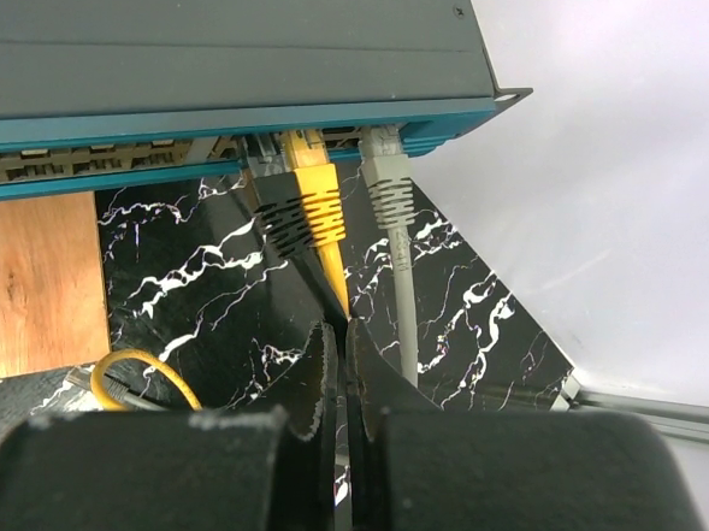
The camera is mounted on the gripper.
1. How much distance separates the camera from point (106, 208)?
38.0 cm
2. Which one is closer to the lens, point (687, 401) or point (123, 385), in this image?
Point (123, 385)
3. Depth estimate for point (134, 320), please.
37.5 cm
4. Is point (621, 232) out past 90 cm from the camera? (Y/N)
N
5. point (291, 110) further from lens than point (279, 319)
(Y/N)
N
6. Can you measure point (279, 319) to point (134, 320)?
12.0 cm
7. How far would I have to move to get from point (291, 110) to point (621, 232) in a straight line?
34.9 cm
